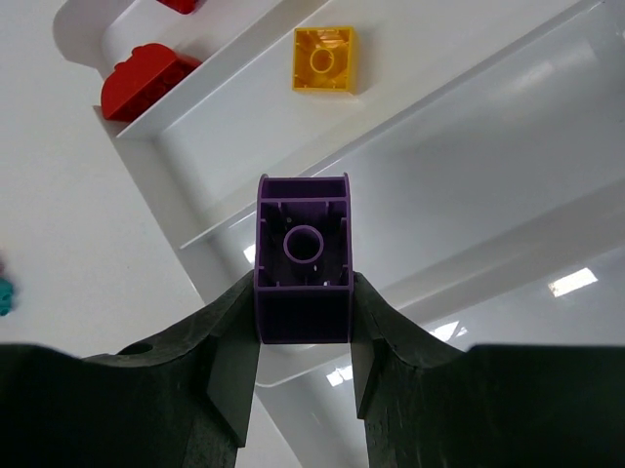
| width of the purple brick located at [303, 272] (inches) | 1.2 |
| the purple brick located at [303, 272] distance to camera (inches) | 4.9 |
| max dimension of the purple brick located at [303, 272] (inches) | 2.2 |
